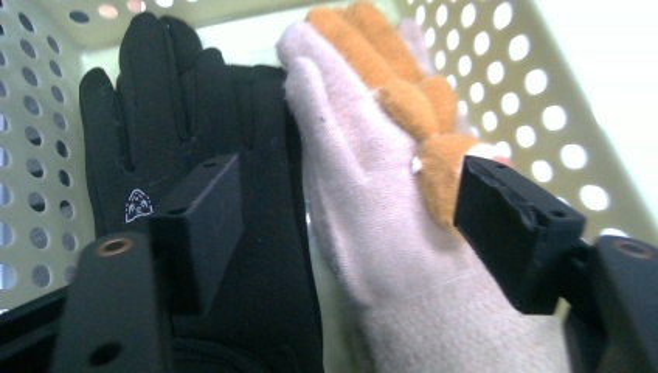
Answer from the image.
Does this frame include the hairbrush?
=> nope
Length of the straight line joining the cream glove at (365,210) and point (75,229) in centimetres? If something is missing from the image, reply "not visible".
=> approximately 13.2 centimetres
